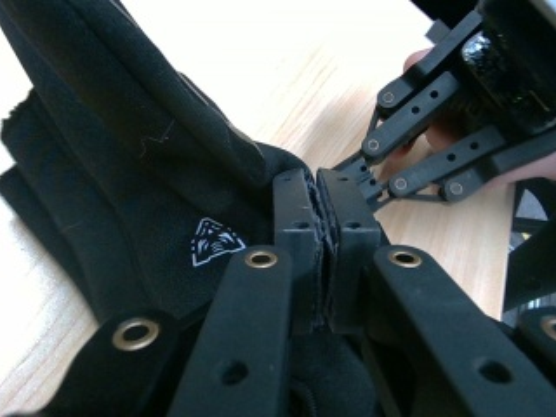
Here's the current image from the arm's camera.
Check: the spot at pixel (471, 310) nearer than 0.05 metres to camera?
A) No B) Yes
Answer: A)
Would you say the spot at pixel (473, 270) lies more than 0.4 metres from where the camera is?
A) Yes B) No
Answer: B)
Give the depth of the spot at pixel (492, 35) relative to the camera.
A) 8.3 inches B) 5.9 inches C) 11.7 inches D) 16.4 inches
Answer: B)
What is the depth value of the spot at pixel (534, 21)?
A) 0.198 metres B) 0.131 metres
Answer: B)
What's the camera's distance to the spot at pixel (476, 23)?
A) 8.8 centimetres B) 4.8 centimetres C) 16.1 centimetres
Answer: C)
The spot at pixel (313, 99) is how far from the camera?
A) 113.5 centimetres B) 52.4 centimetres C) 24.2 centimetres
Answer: C)
